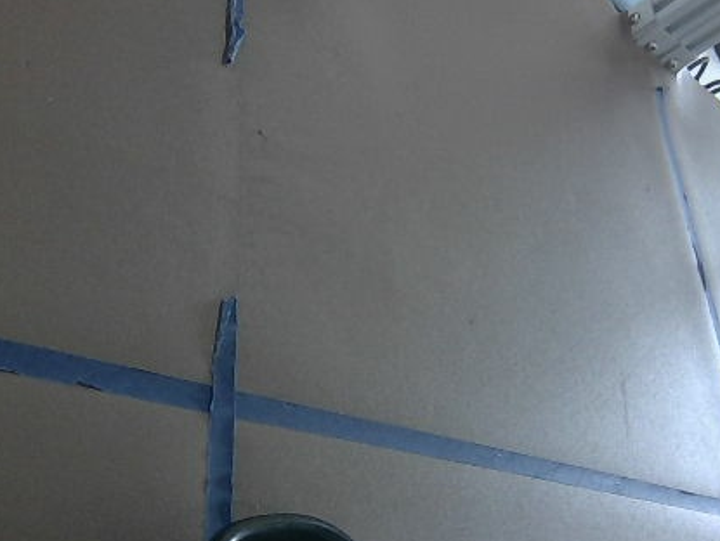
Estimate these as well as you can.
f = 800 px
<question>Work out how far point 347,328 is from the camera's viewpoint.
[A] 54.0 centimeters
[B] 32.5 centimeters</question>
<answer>[B] 32.5 centimeters</answer>
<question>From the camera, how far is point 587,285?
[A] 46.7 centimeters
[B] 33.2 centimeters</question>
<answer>[A] 46.7 centimeters</answer>
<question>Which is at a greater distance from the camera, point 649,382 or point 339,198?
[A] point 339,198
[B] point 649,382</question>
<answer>[B] point 649,382</answer>
